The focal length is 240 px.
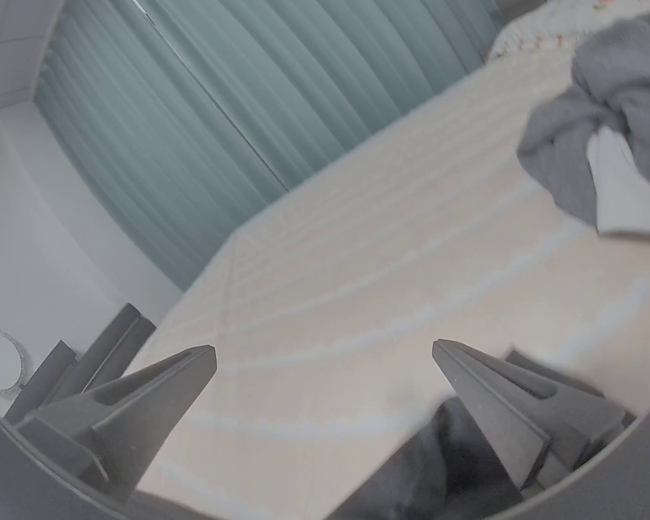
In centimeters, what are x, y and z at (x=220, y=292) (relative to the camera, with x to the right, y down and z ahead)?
(-27.8, 9.3, 60.8)

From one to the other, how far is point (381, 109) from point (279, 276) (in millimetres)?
1061

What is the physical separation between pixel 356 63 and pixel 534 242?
1190 millimetres

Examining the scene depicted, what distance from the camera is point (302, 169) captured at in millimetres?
1293

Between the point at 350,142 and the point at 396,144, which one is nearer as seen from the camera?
the point at 396,144

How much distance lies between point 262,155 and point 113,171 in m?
1.33

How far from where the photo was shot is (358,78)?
3.141 feet

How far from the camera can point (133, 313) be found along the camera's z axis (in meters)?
1.67

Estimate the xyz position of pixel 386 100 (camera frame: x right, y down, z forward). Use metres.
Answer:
(0.317, -0.787, 1.013)

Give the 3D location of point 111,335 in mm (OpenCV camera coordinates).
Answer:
(-1670, 655, 1456)

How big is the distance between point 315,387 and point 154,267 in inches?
93.41

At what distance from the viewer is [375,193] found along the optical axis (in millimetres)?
446

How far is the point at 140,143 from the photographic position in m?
1.25

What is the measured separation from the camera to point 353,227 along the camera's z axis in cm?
40.1

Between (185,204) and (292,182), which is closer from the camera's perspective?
(292,182)

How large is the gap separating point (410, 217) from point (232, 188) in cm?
137.4

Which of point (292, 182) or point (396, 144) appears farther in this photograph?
point (292, 182)

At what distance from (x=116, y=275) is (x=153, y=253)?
401 mm

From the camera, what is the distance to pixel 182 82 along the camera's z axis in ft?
3.28

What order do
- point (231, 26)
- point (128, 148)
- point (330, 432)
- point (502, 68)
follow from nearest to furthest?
point (330, 432) < point (502, 68) < point (231, 26) < point (128, 148)

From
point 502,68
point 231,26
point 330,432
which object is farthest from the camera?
point 231,26

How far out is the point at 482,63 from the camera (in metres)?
0.82

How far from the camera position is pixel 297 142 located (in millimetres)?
1198
